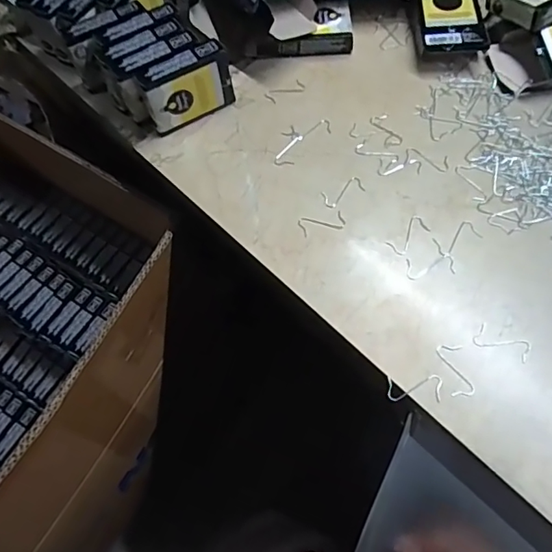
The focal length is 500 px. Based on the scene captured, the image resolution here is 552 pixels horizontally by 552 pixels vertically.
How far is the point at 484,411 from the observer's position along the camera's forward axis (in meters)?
0.314

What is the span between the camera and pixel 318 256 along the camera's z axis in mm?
370

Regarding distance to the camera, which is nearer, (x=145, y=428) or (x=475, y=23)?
(x=475, y=23)

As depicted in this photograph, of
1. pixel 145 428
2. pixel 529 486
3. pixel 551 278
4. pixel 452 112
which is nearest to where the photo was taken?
pixel 529 486

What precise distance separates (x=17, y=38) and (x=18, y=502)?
430 mm

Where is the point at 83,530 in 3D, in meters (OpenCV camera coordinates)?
(-0.212, 0.280, 0.546)

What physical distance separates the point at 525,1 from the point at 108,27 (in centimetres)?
34.4

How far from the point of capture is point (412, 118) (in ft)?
1.377

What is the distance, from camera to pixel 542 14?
0.406 m

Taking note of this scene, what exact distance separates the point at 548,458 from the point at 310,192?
0.797 feet

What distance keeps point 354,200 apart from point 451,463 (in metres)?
0.199

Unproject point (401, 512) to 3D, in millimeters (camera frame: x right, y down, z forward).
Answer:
(88, 166, 349)

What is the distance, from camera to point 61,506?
47.5 cm

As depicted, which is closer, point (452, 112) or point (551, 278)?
point (551, 278)

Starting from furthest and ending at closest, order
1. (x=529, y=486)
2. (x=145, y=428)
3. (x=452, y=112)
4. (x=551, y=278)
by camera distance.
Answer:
(x=145, y=428)
(x=452, y=112)
(x=551, y=278)
(x=529, y=486)

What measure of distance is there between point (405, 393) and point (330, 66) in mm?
302

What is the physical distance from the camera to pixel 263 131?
424 mm

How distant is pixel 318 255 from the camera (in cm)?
37.0

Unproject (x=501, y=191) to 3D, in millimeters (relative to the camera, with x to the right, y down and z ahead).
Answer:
(174, -65, 383)

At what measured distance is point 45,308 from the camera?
1.798 feet

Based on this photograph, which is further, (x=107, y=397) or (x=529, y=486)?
(x=107, y=397)

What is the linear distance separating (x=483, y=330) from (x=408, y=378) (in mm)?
62

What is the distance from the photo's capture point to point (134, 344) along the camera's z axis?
45.9 cm
